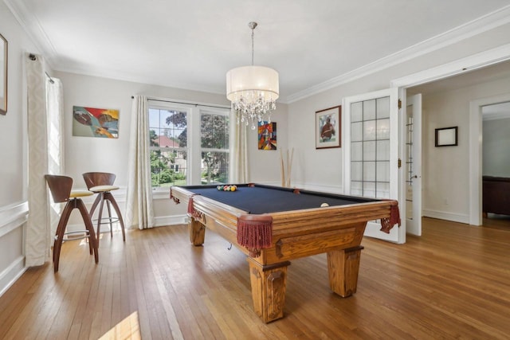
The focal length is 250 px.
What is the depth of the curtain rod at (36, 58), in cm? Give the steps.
Endpoints: (28, 53), (54, 82)
Physical size ≈ 41.4 cm
Size in pixels = √((54 - 28)² + (82 - 53)²) = 39 px
Depth = focal length · physical size / size in pixels = 250 · 41.4 / 39 = 265.4 cm
